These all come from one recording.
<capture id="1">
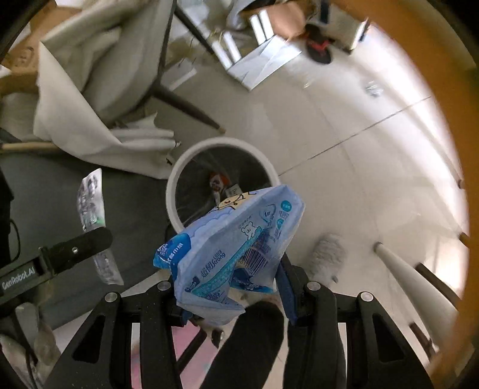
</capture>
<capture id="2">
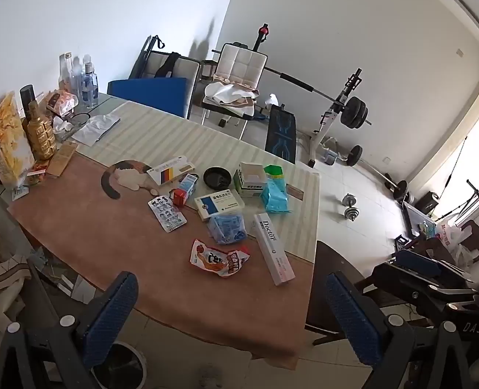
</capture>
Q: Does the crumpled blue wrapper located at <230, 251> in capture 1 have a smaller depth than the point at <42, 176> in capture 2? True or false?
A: true
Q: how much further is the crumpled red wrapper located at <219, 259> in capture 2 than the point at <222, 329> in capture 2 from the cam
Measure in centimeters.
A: 10.3
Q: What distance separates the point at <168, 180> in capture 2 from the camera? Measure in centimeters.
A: 65.7
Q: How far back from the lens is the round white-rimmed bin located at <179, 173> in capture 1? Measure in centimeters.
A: 39.4
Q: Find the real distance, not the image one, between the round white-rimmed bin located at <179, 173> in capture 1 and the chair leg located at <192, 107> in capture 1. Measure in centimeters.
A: 16.0
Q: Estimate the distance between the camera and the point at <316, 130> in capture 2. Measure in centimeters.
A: 240.7
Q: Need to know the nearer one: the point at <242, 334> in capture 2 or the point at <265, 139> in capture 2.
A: point at <242, 334> in capture 2
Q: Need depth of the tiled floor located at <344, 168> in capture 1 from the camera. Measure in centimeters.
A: 51.3
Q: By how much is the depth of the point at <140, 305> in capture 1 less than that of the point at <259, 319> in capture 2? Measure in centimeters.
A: 41.8
